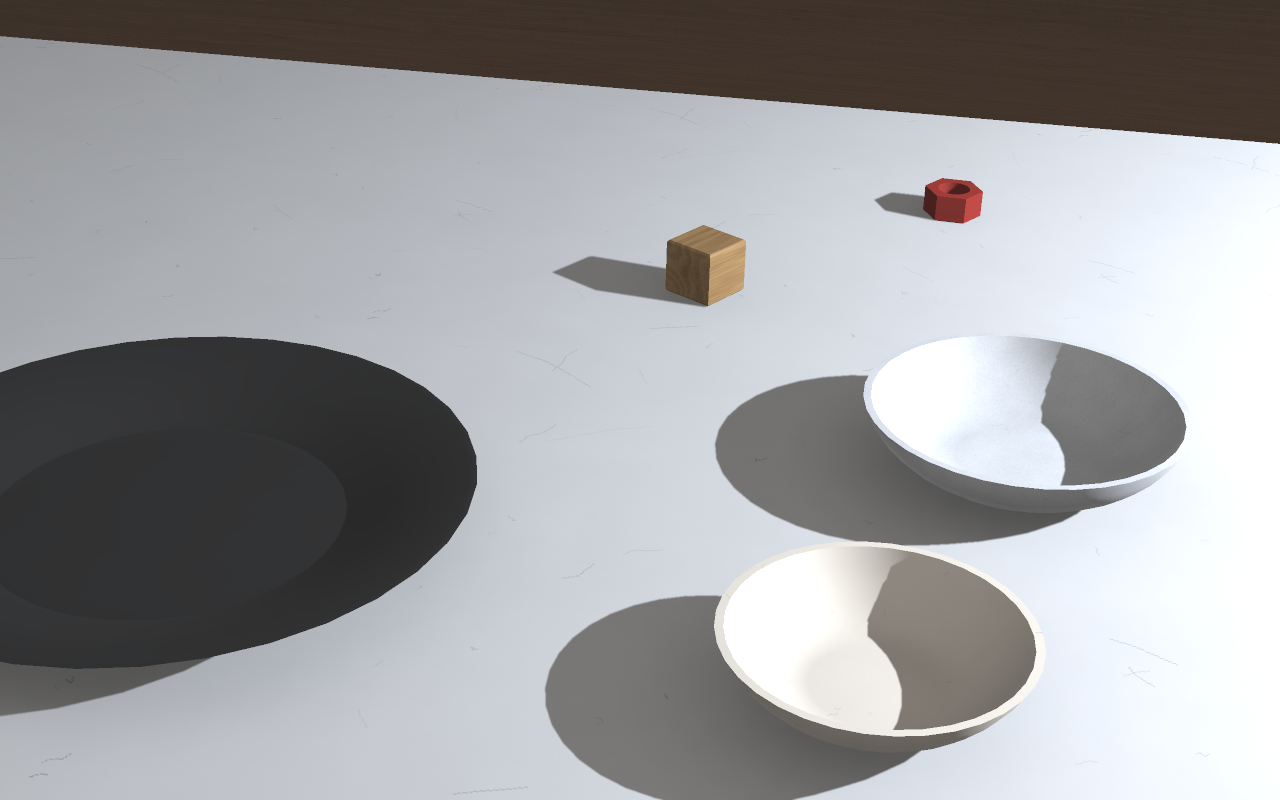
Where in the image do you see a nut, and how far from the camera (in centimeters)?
(952,200), 94.1 centimeters

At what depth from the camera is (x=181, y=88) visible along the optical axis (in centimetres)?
110.1

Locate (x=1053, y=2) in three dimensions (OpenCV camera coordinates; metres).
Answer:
(0.996, -0.957, 4.444)

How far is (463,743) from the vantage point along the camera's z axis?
57.4cm

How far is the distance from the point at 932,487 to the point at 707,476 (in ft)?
0.29

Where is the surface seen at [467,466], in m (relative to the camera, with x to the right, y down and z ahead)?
(-0.064, 0.025, 0.682)

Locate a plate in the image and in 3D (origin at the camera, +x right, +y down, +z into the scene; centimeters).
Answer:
(212,496), at (-16.0, 3.6, 69.0)

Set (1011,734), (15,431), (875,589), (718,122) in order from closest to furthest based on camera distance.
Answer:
1. (1011,734)
2. (875,589)
3. (15,431)
4. (718,122)

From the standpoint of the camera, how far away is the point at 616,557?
2.190ft

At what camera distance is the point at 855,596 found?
24.73 inches

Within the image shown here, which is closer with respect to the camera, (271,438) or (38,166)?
(271,438)

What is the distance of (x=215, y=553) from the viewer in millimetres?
657

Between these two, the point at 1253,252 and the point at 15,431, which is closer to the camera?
the point at 15,431

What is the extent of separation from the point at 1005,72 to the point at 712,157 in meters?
3.10

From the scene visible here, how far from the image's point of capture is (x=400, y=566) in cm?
62.6

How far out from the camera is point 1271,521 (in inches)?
27.51

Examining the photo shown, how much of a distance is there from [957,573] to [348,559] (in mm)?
211

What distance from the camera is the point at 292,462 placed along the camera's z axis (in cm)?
71.3

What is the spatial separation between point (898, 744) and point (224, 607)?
0.23 m
